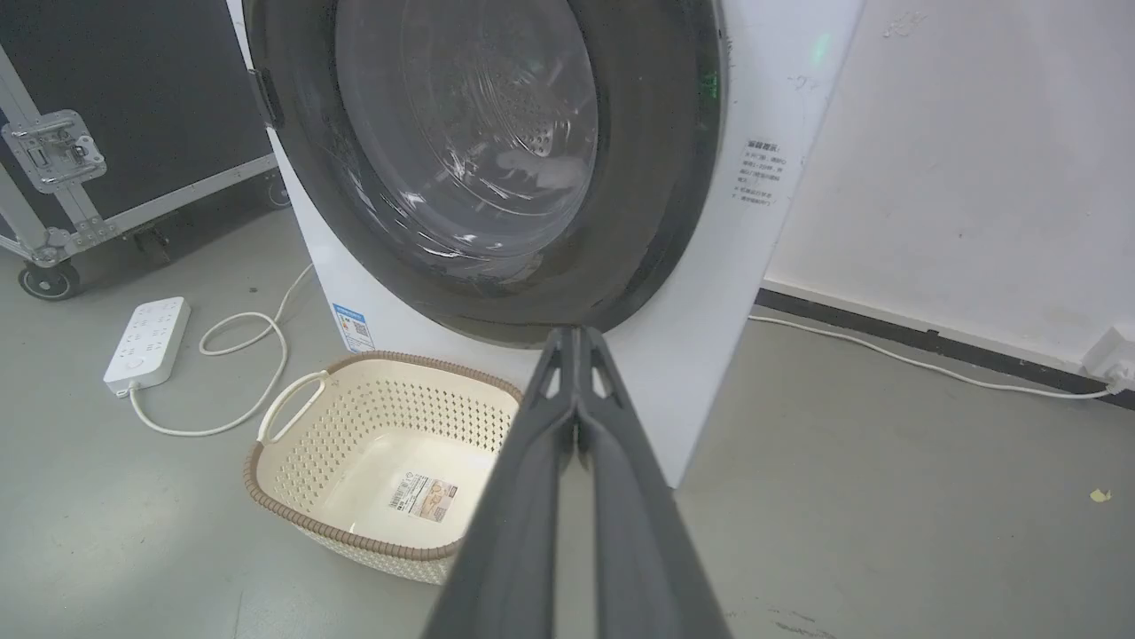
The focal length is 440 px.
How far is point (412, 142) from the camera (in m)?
0.51
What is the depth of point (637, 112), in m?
0.30
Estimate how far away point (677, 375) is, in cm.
47.4
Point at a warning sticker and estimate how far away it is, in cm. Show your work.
Pixel: (423, 495)
Edge pixels: (396, 488), (450, 505)
Apparent size = √((450 - 396)² + (505 - 488)²) = 57 px
Physical size ≈ 8.0 cm
Distance from the camera = focal length × physical size / apparent size = 440 × 8.0 / 57 = 61.8 cm
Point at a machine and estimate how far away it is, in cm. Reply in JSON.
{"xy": [542, 149], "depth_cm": 42.9}
